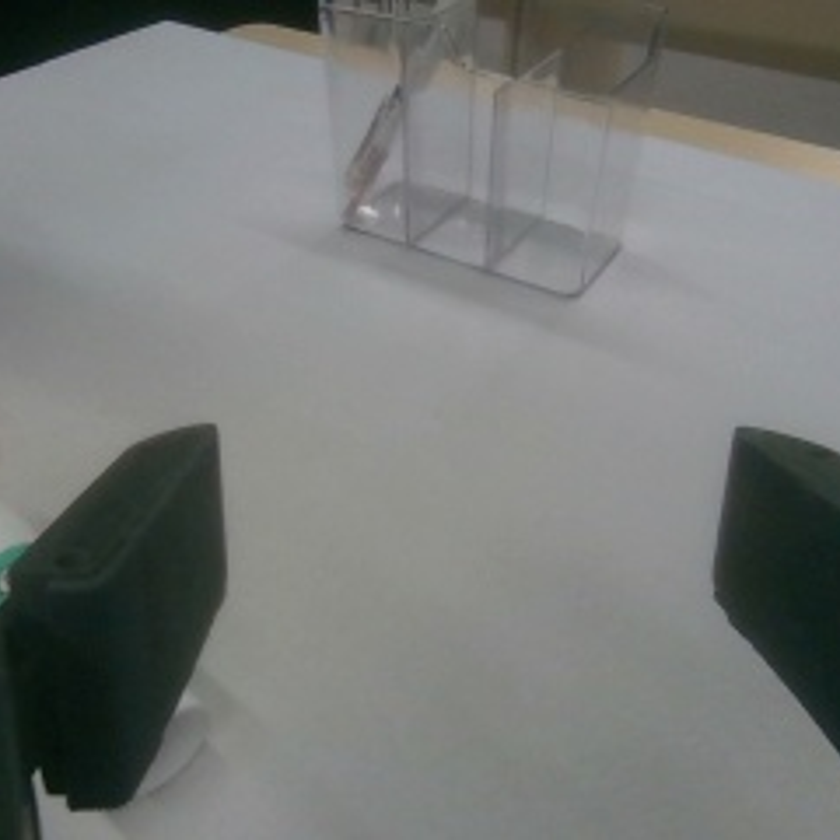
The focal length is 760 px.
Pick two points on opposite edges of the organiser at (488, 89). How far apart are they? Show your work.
Actual span: about 13.2 cm
Edge pixels: (334, 147), (638, 147)
Span in pixels = 638 - 334 = 304 px
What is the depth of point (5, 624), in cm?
6.7
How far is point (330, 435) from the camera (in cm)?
27.0
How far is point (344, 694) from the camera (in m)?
0.200
